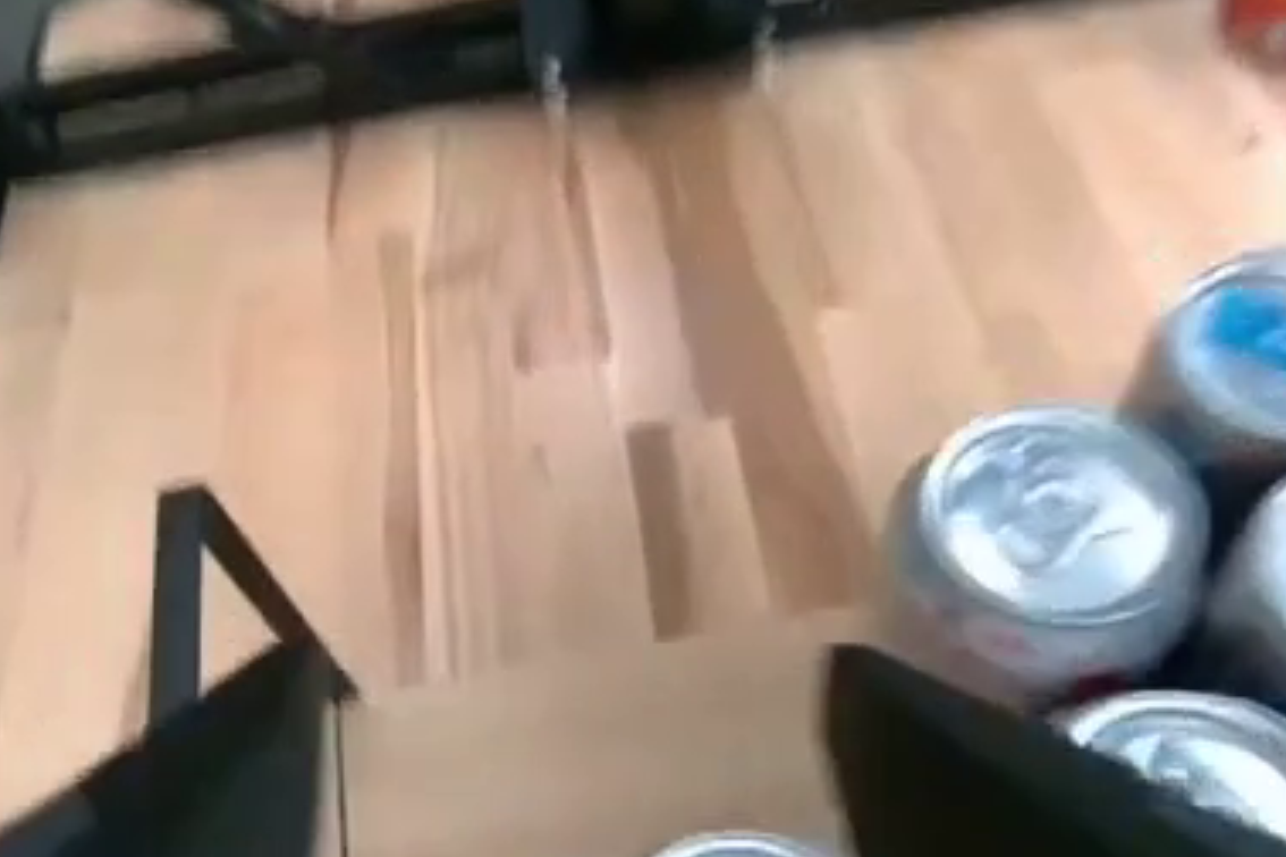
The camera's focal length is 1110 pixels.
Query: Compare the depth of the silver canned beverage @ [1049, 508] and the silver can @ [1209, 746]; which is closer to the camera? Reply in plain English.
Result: Comparing the silver canned beverage @ [1049, 508] with the silver can @ [1209, 746], the nearer to the camera is the silver can.
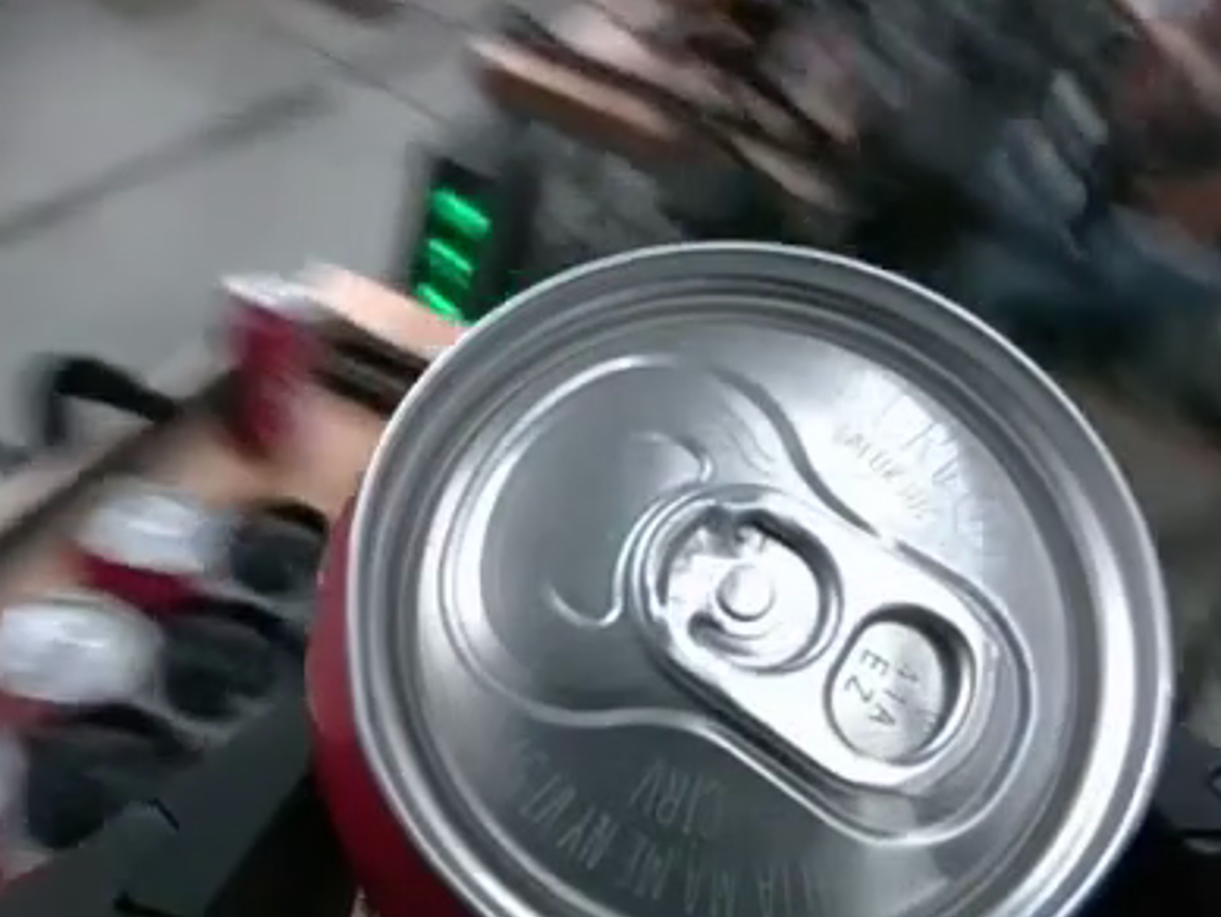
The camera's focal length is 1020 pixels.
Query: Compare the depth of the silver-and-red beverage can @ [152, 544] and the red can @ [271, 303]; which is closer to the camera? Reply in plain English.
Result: Comparing the silver-and-red beverage can @ [152, 544] with the red can @ [271, 303], the nearer to the camera is the silver-and-red beverage can.
